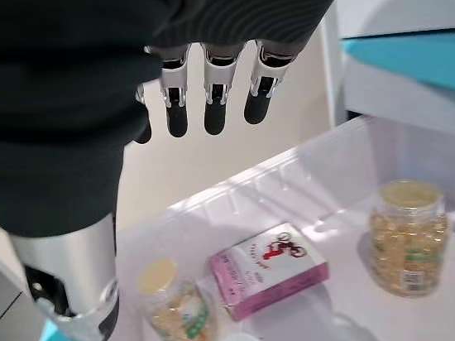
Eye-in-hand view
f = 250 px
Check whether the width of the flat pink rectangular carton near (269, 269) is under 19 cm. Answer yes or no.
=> Yes
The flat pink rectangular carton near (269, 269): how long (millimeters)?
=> It's 110 mm long.
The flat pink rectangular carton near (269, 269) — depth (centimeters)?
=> The camera is 26.6 cm from the flat pink rectangular carton near (269, 269).
